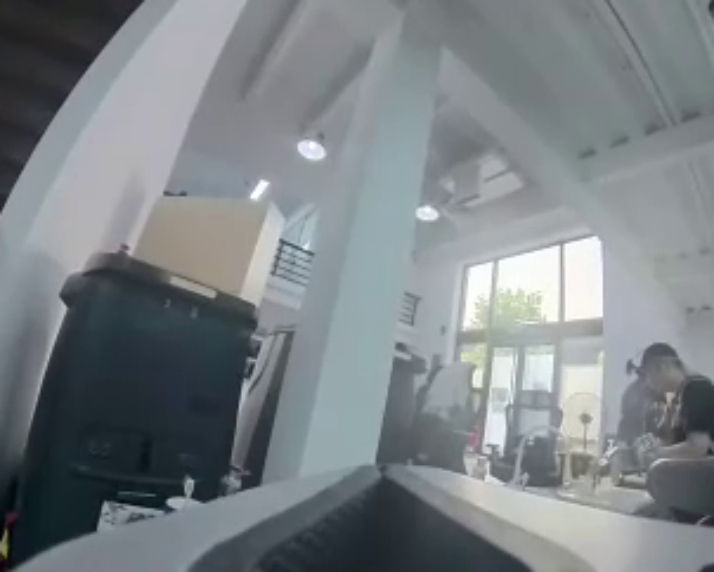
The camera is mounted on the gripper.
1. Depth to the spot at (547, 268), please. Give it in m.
5.641 meters
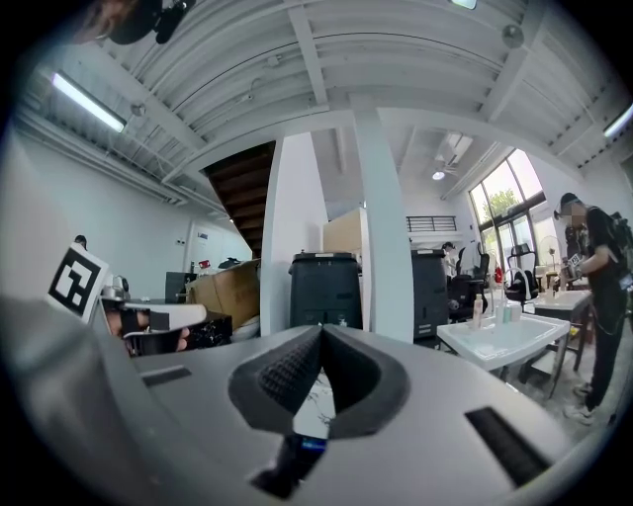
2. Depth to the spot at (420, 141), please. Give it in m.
3.622 meters
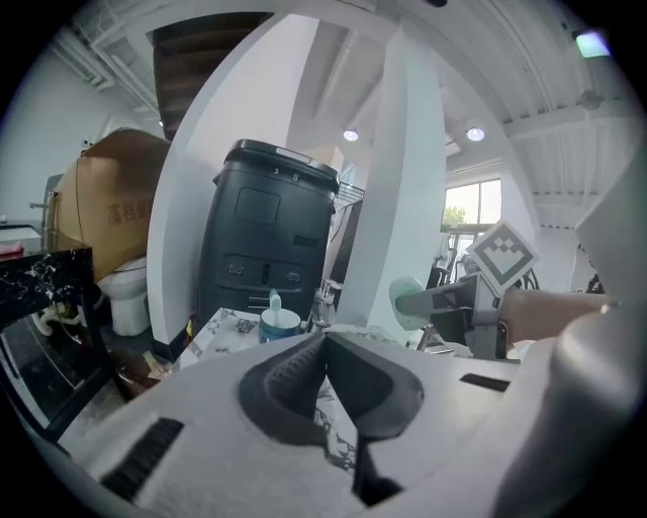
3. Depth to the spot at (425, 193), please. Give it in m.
0.411 meters
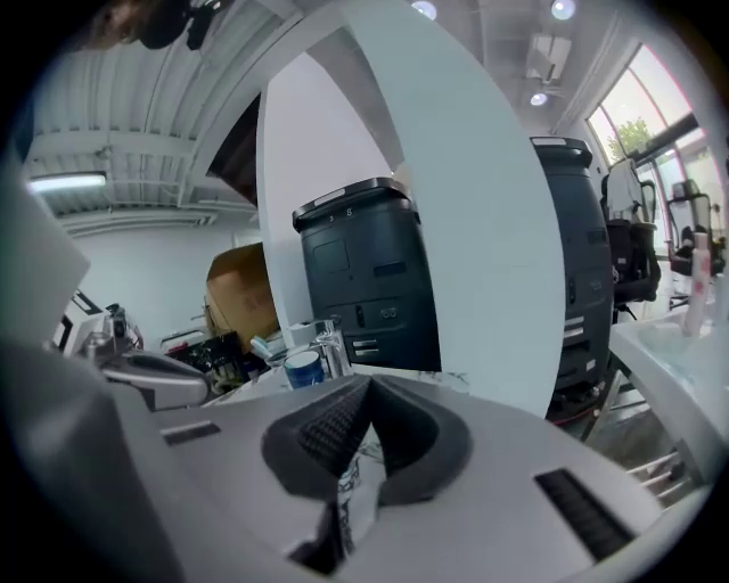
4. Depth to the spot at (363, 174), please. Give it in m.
1.873 meters
